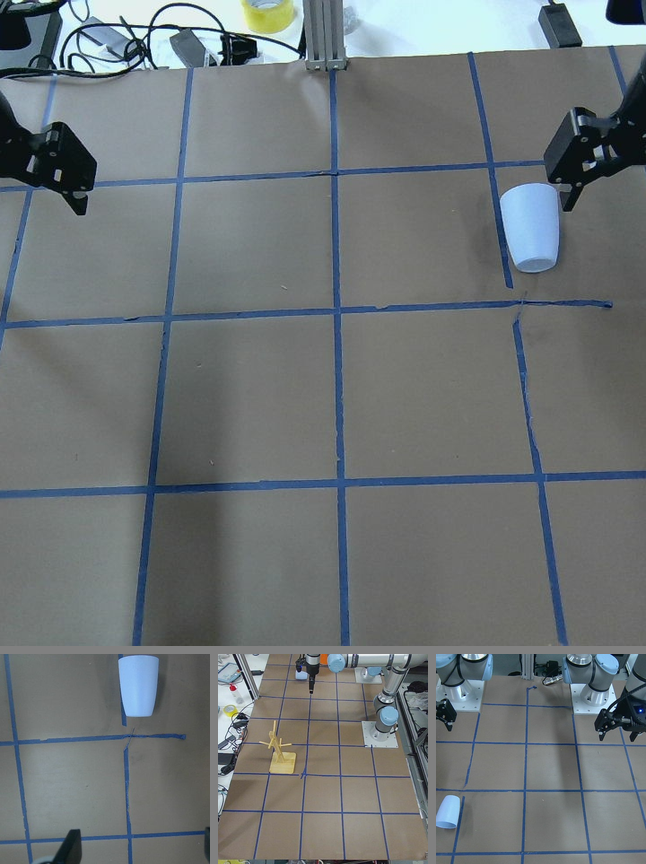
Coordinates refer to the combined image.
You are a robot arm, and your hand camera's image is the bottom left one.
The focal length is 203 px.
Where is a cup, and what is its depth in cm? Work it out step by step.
Pixel: (139, 684)
Edge pixels: (120, 686), (156, 685)
Size in pixels = √((156 - 120)² + (686 - 685)²) = 36 px
Physical size ≈ 7.0 cm
Distance from the camera = focal length × physical size / size in pixels = 203 × 7.0 / 36 = 39.5 cm
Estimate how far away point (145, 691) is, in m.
0.387
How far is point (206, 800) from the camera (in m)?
0.476
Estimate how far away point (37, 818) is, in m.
0.481
